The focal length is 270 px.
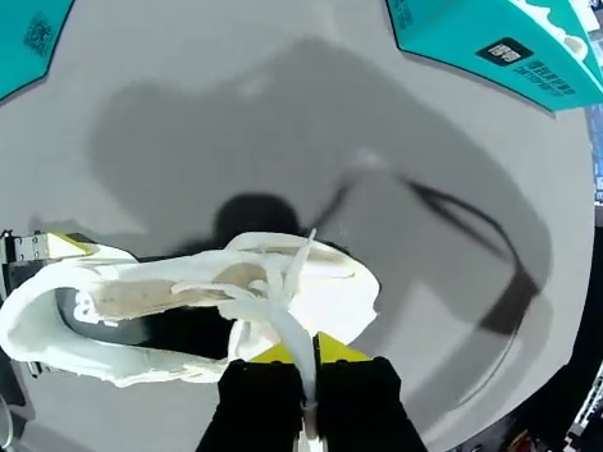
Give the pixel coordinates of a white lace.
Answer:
(300, 343)

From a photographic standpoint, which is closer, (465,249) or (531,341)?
(465,249)

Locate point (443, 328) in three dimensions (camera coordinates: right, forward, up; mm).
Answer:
(166, 270, -119)

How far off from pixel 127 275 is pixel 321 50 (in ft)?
0.845

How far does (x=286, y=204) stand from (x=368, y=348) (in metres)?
0.166

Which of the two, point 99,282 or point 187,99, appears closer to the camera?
point 99,282

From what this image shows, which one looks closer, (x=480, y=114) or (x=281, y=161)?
(x=281, y=161)

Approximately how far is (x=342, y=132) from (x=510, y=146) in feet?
0.822

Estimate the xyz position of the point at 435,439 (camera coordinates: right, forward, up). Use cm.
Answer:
(21.3, 29.2, -34.0)

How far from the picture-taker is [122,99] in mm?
191

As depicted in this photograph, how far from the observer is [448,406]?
0.288m

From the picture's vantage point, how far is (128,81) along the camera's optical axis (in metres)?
0.190

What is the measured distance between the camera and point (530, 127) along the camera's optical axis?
0.943 feet

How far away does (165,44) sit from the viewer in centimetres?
19.4

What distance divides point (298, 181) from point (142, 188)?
0.136 meters

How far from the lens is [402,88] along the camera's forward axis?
0.791ft

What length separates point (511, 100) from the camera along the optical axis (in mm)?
276

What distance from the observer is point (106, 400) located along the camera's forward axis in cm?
20.0
